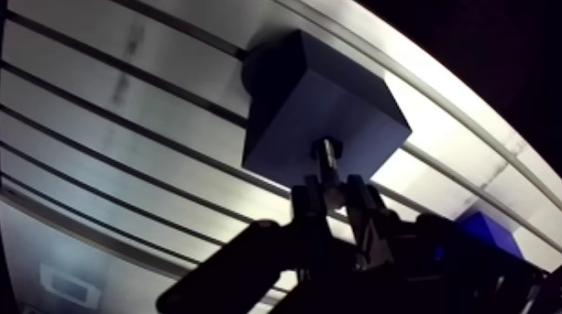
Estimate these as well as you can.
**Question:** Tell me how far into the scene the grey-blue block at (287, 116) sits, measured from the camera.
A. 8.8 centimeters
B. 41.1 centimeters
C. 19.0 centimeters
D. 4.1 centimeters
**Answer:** C.

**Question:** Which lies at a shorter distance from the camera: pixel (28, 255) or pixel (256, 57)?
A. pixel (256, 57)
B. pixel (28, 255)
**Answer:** A.

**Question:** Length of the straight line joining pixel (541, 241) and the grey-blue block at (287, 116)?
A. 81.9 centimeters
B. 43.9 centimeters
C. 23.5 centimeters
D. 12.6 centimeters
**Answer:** B.

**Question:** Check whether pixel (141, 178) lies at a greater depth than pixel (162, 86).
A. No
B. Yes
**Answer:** B.

